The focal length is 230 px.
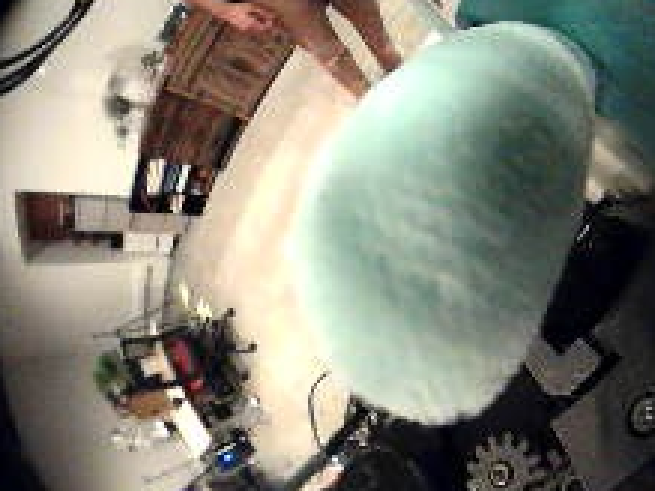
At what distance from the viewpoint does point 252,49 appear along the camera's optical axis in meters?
1.325

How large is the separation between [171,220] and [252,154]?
140.7 centimetres

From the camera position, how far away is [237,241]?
194.3 centimetres

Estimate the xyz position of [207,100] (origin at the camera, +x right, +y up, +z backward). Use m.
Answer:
(-0.944, 1.082, -1.429)

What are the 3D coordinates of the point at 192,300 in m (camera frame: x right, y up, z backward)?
(-1.735, -0.721, -2.680)

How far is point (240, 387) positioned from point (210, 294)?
104.4cm

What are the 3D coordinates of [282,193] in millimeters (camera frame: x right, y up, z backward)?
(-322, 367, -1578)

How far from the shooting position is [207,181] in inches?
86.89

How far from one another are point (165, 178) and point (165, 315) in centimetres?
260.7

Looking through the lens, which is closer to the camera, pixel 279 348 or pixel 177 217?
pixel 279 348

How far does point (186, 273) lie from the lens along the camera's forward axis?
274.2 cm

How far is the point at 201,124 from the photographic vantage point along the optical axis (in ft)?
5.297

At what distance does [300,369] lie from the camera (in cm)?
158.1

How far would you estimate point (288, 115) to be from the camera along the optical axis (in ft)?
5.043

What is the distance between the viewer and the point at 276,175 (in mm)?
1612

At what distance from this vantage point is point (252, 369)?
1.956m

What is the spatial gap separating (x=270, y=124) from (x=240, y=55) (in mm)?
605

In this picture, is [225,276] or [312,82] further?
[225,276]

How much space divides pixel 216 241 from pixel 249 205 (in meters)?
0.661

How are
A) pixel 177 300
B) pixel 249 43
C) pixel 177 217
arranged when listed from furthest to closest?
pixel 177 300
pixel 177 217
pixel 249 43

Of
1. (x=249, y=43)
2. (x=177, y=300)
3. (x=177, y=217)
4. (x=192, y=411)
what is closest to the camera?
(x=249, y=43)

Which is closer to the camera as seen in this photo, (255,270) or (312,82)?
(312,82)

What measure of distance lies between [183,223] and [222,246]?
0.886 m
